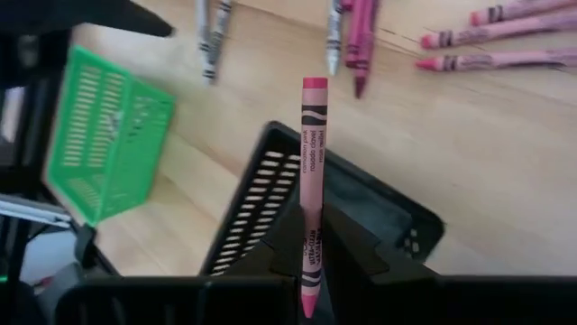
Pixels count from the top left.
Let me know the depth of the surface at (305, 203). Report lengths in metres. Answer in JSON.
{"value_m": 0.103}
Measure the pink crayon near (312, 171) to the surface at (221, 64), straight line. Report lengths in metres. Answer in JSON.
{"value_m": 0.205}
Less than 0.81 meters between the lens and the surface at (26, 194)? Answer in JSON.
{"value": true}
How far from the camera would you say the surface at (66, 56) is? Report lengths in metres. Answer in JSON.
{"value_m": 0.205}
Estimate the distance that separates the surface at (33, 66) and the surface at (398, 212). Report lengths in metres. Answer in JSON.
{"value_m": 0.250}
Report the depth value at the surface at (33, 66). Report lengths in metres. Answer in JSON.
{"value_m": 0.183}
